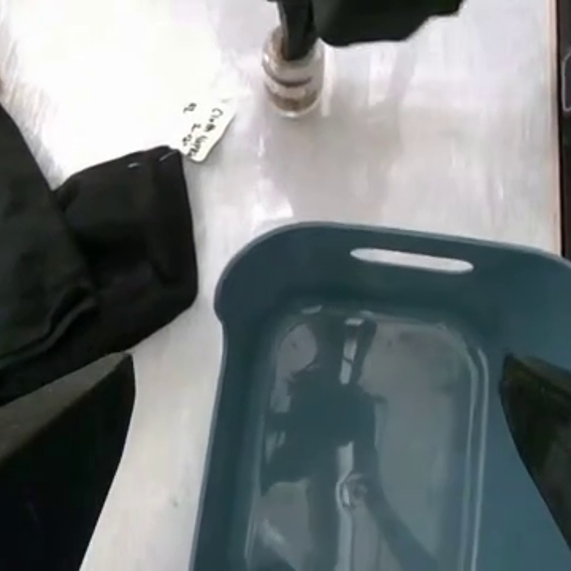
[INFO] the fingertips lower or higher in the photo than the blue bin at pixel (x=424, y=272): lower
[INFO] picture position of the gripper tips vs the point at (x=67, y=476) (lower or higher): higher
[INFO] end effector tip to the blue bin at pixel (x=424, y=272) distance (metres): 0.20
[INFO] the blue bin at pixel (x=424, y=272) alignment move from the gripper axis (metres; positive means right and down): 0.07, 0.03
